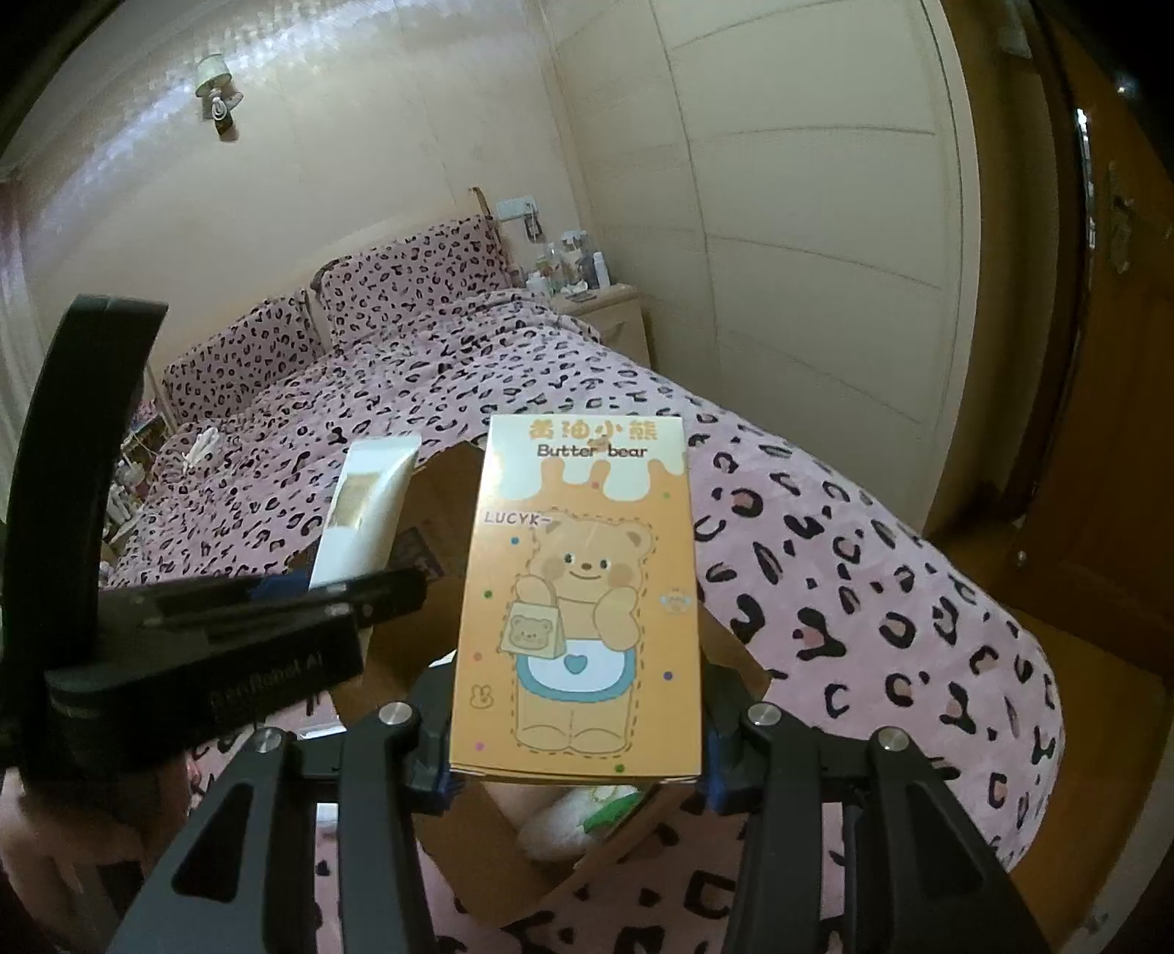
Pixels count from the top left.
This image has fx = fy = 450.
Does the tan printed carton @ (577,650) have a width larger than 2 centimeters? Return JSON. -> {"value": true}
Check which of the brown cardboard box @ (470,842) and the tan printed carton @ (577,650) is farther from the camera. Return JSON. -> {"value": "brown cardboard box"}
